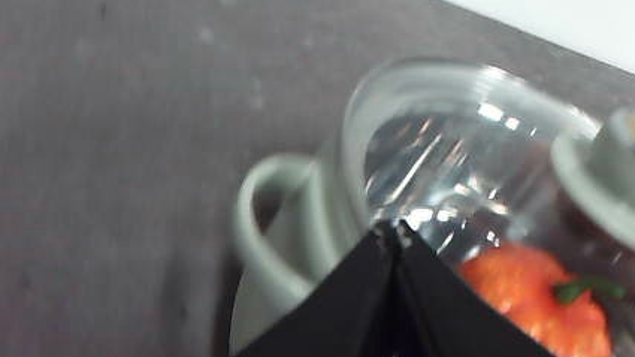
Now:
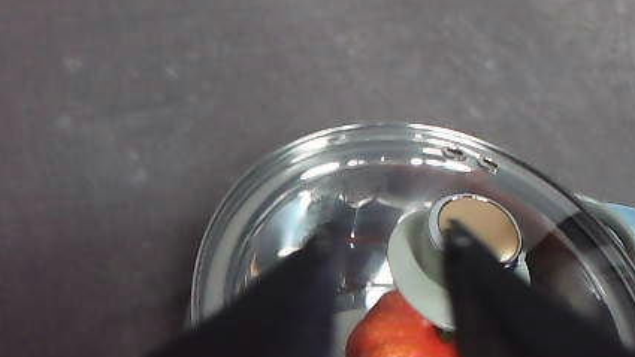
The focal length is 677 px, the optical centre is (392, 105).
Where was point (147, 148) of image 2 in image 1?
[271, 85]
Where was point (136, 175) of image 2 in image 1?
[256, 99]
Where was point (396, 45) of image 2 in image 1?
hidden
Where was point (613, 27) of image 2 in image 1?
out of view
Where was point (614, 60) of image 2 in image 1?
out of view
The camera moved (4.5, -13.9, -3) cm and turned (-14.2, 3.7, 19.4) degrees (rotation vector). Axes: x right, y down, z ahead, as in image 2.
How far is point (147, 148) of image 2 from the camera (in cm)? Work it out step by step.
In image 1: (271, 85)
Lens distortion: small
Corrected for the turn = (271, 85) rotated by (14.2, -3.7, -19.4) degrees = (193, -34)
Parallax in y = -34 − 148 = -182 px
Pixels from centre = -34 − 105 = -139 px
Depth = (focal length × move down − pixels from centre × move ahead) ÷ parallax = (677 × (-13.9) − (-139) × (-3)) ÷ (-182) = (-9410.3 − 417) ÷ (-182) = -9827.3 ÷ (-182) = 54.0 cm
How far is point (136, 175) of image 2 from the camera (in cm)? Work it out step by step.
In image 1: (256, 99)
Lens distortion: small
Corrected for the turn = (256, 99) rotated by (14.2, -3.7, -19.4) degrees = (184, -15)
Parallax in y = -15 − 175 = -190 px
Pixels from centre = -15 − 105 = -120 px
Depth = (focal length × move down − pixels from centre × move ahead) ÷ parallax = (677 × (-13.9) − (-120) × (-3)) ÷ (-190) = (-9410.3 − 360) ÷ (-190) = -9770.3 ÷ (-190) = 51.4 cm
